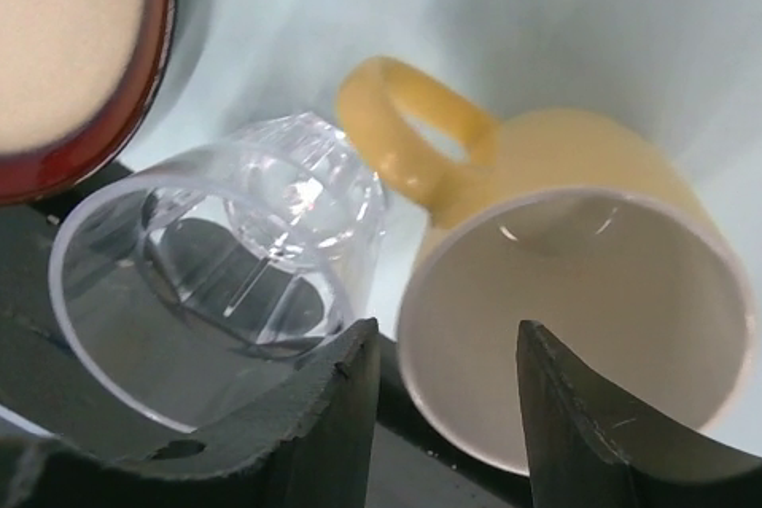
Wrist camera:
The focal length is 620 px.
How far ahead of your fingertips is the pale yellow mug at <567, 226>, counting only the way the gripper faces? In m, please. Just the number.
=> 0.074
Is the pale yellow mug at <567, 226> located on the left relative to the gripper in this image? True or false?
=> False
